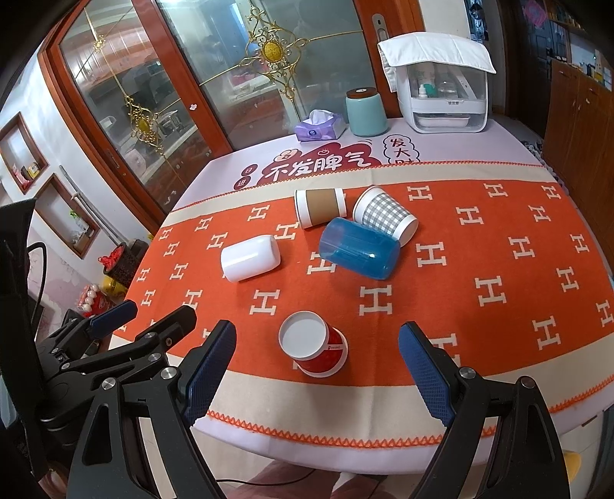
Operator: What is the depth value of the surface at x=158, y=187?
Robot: About 133.3 cm.
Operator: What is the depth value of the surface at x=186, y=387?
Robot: About 6.6 cm.
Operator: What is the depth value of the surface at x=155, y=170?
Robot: About 130.2 cm.
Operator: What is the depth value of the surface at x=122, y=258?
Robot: About 114.1 cm.
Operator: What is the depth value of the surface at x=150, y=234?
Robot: About 130.6 cm.
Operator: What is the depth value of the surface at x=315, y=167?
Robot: About 57.6 cm.
